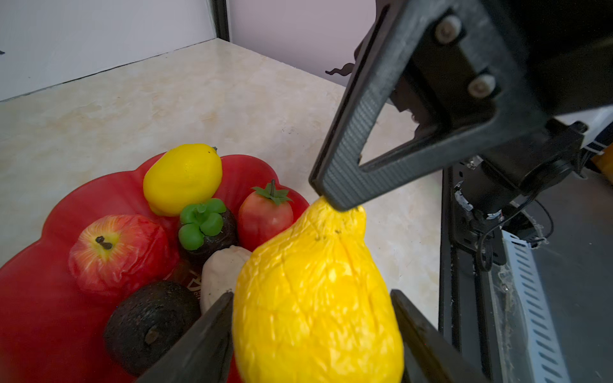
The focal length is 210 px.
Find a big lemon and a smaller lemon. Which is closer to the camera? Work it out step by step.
Big lemon: pixel (316, 325), depth ≈ 6.3 cm
Smaller lemon: pixel (182, 181), depth ≈ 21.6 cm
Compare the depths: 6.3 < 21.6
Closer to the camera: big lemon
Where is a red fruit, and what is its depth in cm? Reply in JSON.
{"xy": [120, 257], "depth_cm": 16.5}
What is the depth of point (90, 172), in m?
0.286
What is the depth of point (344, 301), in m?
0.067
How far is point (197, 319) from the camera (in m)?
0.157
